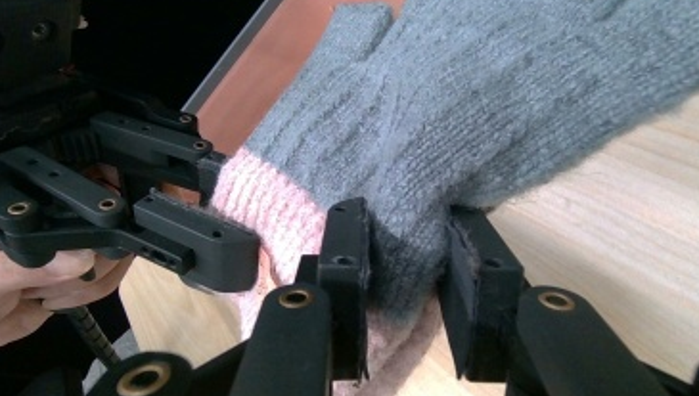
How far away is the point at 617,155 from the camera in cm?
23.6

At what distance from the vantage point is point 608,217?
224 millimetres

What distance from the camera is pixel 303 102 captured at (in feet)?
0.439

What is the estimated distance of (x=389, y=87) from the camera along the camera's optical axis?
0.114 m

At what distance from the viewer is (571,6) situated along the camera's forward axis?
8.6 cm

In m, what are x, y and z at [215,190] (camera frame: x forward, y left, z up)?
(0.152, 0.048, 0.003)

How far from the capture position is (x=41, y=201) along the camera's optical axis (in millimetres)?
144

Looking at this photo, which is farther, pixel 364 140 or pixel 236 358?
pixel 364 140

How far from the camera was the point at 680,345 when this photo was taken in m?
0.183

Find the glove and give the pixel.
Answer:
(489, 106)

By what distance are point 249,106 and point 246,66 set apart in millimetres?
38

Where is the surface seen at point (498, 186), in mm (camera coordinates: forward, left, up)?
(87, -32, 2)

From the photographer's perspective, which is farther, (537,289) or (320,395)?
(537,289)

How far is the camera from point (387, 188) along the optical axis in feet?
0.310

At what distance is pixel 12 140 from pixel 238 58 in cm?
25.8

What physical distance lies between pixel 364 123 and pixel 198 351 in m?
0.317

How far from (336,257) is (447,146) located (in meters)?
0.035

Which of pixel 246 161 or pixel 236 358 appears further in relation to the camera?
pixel 246 161
